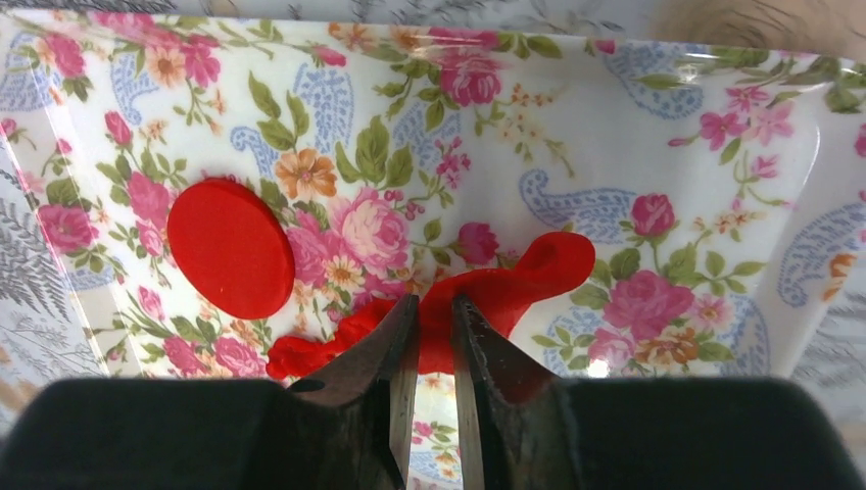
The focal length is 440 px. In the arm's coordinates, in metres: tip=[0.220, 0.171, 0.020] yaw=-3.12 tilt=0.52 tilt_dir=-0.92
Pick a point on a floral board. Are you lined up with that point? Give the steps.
Floral board: at (428, 143)
Where the gripper would land: (434, 304)
Gap right in the image ~ -0.006 m
Gap up in the image ~ 0.051 m
Image right, in the arm's axes = (cos(yaw), sin(yaw)) = (cos(-3.12), sin(-3.12)) = (-1.000, -0.022)
Image up, in the arm's axes = (-sin(yaw), cos(yaw)) = (0.022, -1.000)
Move = gap right * image right + gap up * image up = -0.006 * (-1.000, -0.022) + 0.051 * (0.022, -1.000) = (0.007, -0.051) m
Goal = tip + move = (0.220, 0.171) + (0.007, -0.051) = (0.227, 0.120) m
Length of the move = sqrt(0.007**2 + (-0.051)**2) = 0.051 m
Lined up (within 0.02 m)? 0.051 >= 0.02, so no
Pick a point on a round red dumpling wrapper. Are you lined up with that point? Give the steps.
Round red dumpling wrapper: at (227, 237)
Where the gripper would land: (434, 304)
Gap right in the image ~ -0.092 m
Gap up in the image ~ 0.009 m
Image right, in the arm's axes = (cos(yaw), sin(yaw)) = (cos(-3.12), sin(-3.12)) = (-1.000, -0.022)
Image up, in the arm's axes = (-sin(yaw), cos(yaw)) = (0.022, -1.000)
Move = gap right * image right + gap up * image up = -0.092 * (-1.000, -0.022) + 0.009 * (0.022, -1.000) = (0.092, -0.007) m
Goal = tip + move = (0.220, 0.171) + (0.092, -0.007) = (0.312, 0.164) m
Length of the move = sqrt(0.092**2 + (-0.007)**2) = 0.092 m
Lined up (within 0.02 m)? 0.092 >= 0.02, so no
